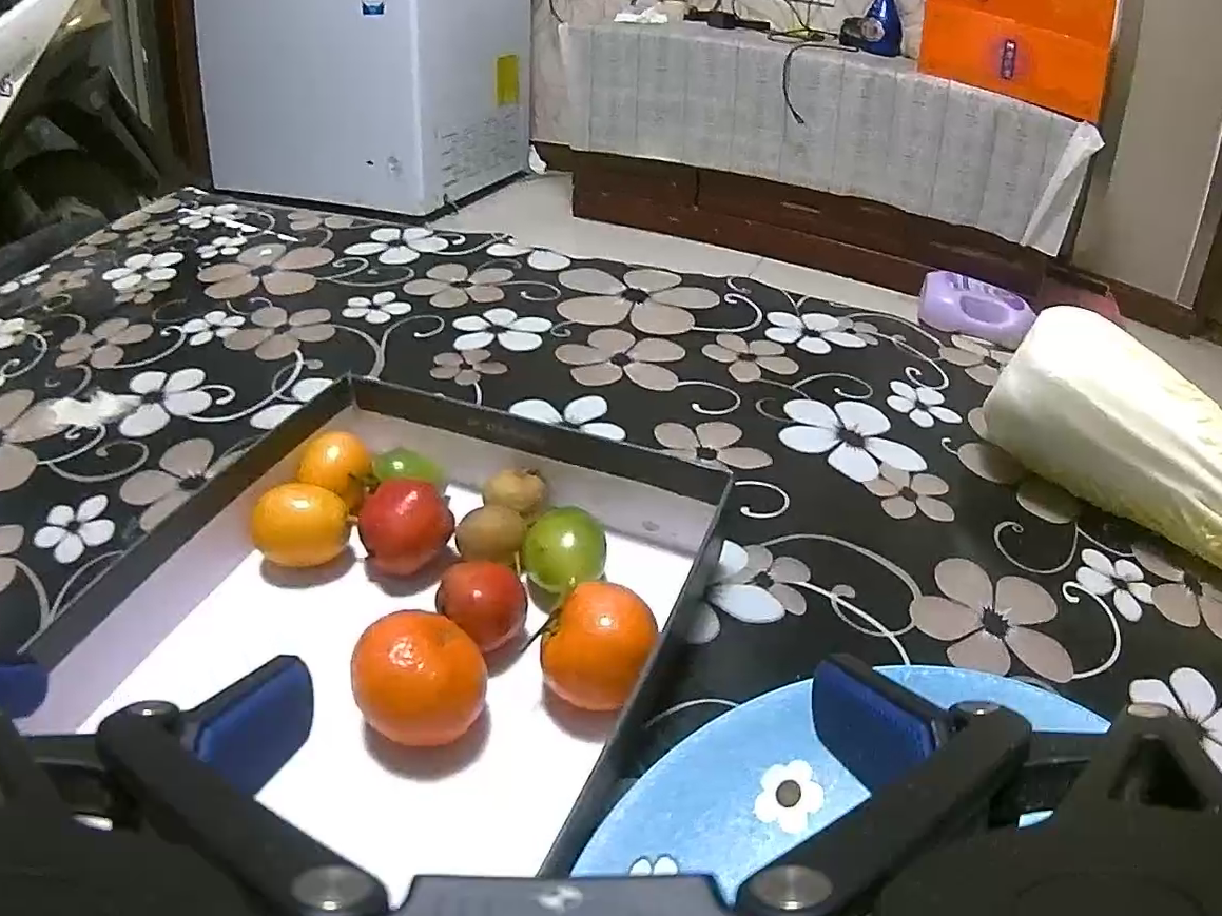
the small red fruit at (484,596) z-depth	249mm
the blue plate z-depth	199mm
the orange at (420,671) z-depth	214mm
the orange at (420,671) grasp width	40mm
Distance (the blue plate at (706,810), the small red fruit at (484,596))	98mm
